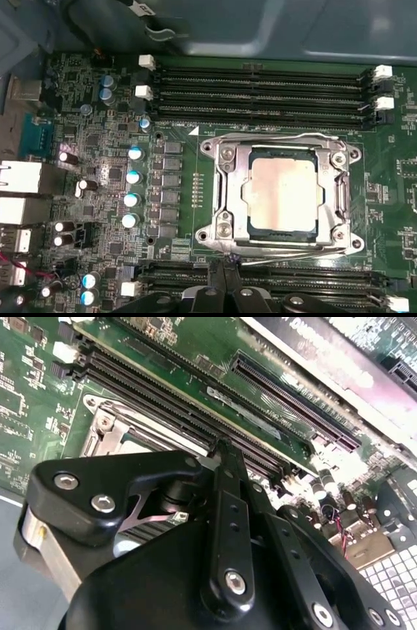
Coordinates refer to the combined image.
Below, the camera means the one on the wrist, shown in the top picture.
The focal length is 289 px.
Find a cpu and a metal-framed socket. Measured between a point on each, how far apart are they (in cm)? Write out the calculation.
Cpu: pixel (281, 193), depth ≈ 17.4 cm
Metal-framed socket: pixel (223, 193), depth ≈ 17.7 cm
Gap in the image plane ≈ 3.5 cm
Depth gap = 17.7 - 17.4 = 0.3 cm
Total distance = √(gap in the image plane² + depth gap²) = √(3.5² + 0.3²) = 3.5 cm
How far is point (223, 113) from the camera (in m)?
0.19
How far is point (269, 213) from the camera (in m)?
0.17
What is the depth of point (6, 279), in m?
0.16
